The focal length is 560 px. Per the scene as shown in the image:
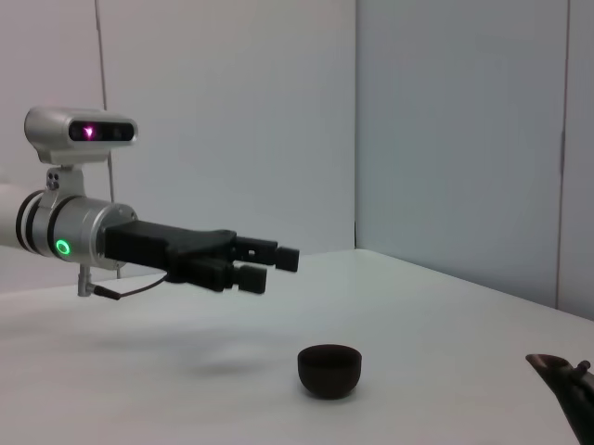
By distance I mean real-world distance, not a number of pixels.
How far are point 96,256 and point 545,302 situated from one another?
51.0 cm

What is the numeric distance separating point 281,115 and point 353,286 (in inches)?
12.13

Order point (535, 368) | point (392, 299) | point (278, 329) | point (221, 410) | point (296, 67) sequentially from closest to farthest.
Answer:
point (535, 368), point (221, 410), point (278, 329), point (392, 299), point (296, 67)

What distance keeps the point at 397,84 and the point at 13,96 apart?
0.531 meters

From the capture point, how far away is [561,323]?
0.596 metres

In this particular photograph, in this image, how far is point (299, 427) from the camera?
39.3 cm

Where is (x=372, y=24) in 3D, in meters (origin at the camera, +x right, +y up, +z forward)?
(0.109, 0.313, 0.888)

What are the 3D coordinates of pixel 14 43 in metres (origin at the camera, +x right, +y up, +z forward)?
(-0.361, 0.226, 0.709)

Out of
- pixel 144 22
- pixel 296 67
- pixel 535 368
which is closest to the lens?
pixel 535 368

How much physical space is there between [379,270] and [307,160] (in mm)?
220

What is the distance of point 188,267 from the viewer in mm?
441

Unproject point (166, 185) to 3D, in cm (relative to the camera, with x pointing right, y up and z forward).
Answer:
(-20.0, 5.6, 82.3)

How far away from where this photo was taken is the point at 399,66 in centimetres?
84.7

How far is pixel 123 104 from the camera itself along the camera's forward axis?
0.778 meters

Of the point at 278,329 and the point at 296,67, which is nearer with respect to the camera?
the point at 278,329

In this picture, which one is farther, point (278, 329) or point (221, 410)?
point (278, 329)

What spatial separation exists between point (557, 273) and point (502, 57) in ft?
0.876

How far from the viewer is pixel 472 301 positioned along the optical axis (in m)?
0.677

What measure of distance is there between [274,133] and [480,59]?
324mm

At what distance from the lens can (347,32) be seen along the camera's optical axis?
3.003 feet

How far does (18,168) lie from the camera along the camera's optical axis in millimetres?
733

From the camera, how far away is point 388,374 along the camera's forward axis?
477 mm
